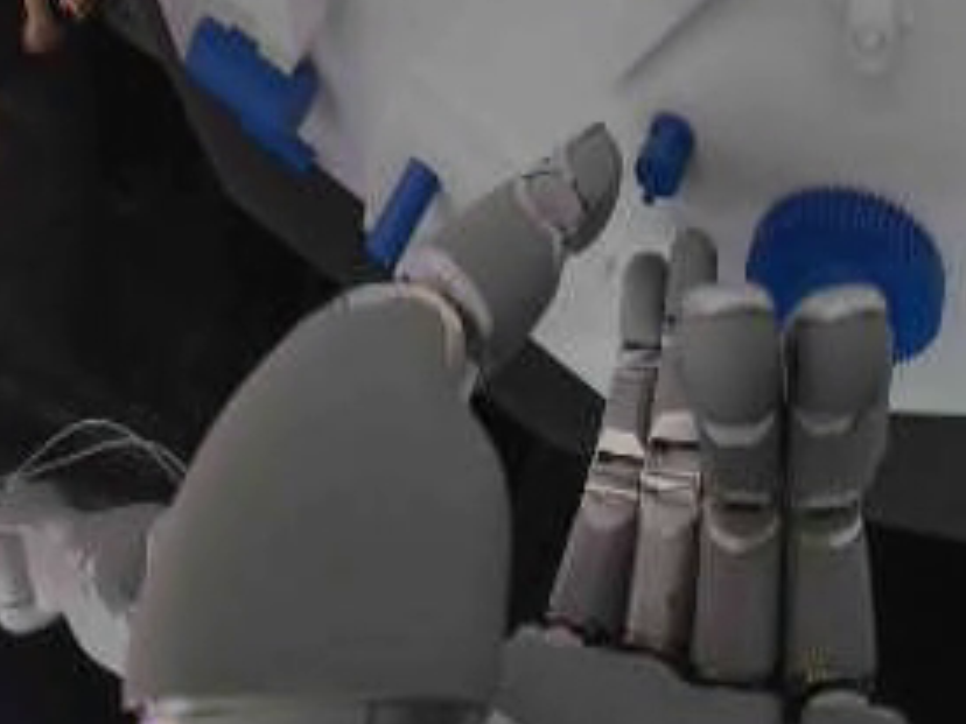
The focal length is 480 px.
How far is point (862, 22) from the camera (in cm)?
6.3
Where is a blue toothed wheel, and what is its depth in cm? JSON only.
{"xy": [855, 264], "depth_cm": 10.6}
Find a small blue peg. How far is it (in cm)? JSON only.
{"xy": [663, 155], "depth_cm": 12.0}
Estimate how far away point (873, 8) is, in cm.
6.5
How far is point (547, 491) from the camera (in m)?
1.145
